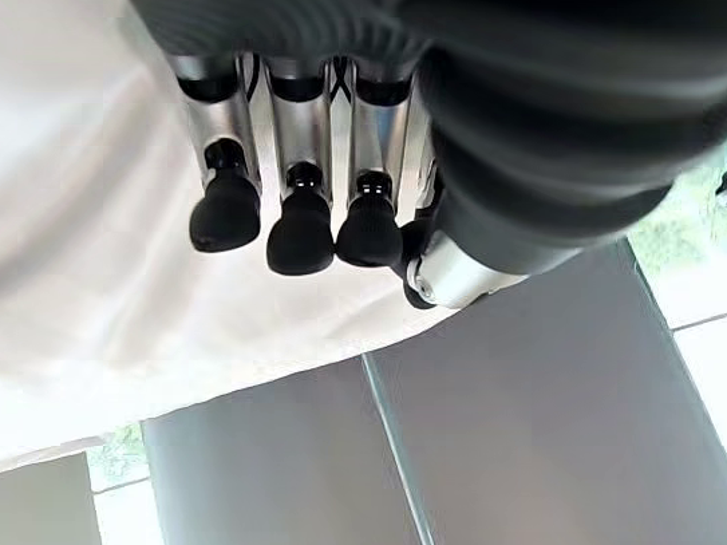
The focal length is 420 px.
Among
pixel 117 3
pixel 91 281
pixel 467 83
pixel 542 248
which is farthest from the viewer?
pixel 91 281

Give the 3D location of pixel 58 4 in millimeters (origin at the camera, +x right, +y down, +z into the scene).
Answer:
(-76, -66, 105)

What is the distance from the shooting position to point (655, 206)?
0.079 m

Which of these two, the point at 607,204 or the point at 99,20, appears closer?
the point at 607,204

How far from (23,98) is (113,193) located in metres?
0.040

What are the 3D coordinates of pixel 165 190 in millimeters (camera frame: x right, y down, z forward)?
(-76, -31, 162)

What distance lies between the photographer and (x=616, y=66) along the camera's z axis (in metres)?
0.050

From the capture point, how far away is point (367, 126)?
11.0 centimetres

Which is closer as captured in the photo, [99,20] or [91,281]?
[99,20]

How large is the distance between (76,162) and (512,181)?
0.142 m

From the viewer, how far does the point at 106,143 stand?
140 millimetres

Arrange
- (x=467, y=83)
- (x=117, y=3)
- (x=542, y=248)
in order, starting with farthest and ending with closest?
1. (x=117, y=3)
2. (x=542, y=248)
3. (x=467, y=83)

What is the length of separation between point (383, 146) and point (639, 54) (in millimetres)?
71

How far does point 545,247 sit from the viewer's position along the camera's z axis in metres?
0.085

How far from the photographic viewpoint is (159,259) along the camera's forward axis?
0.624 ft

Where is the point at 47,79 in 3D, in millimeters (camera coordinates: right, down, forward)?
(-88, -54, 119)

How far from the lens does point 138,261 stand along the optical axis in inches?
7.36

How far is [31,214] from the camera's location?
0.501 feet

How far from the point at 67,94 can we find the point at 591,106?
0.457 feet

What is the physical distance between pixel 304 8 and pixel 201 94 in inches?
1.61

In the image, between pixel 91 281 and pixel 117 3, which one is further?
pixel 91 281

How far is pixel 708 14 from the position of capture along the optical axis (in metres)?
0.046

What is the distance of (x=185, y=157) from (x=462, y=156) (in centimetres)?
11.5
